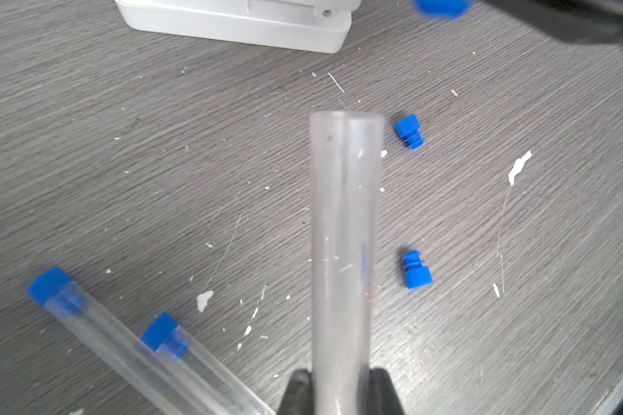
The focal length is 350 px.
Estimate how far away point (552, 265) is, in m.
0.256
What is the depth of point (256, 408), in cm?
18.3
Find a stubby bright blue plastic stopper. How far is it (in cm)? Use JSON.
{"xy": [160, 336], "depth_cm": 16.7}
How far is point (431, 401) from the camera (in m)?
0.208
